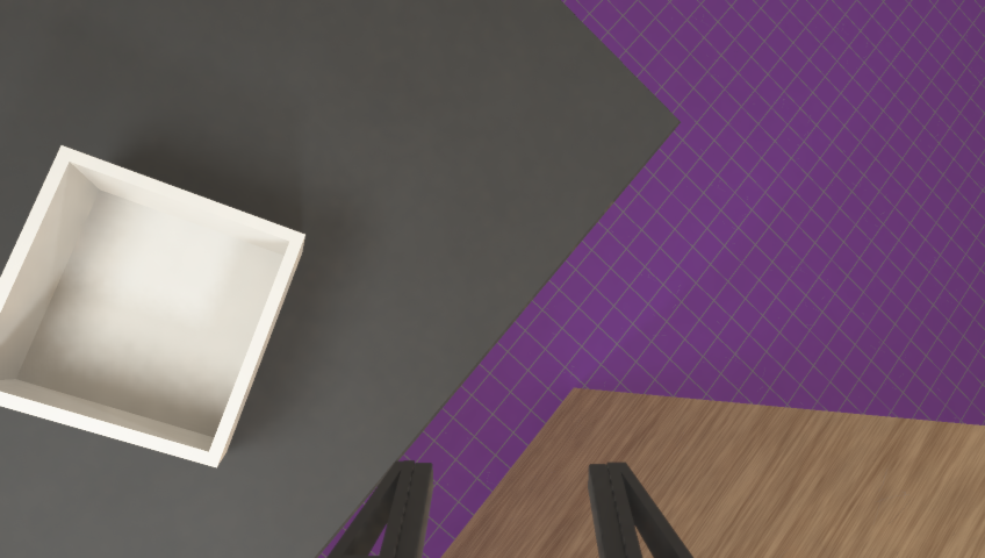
- Tell me the sideways offset of the bin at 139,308 relative to the end effector.
- Left: 8.2 in.
- Which way should you move, and how far in each direction, so you point directly at the point at 342,0?
- Left: 4.2 in and up: 2.6 in.
- how far do I still have to push forward to be even with the bin
- 11.6 in.
- How far are the tips of the gripper jaws from the point at 137,178?
- 12.9 in.
- Is the point at 335,443 left or right of the gripper, and by how much?
- Left: 4.1 in.
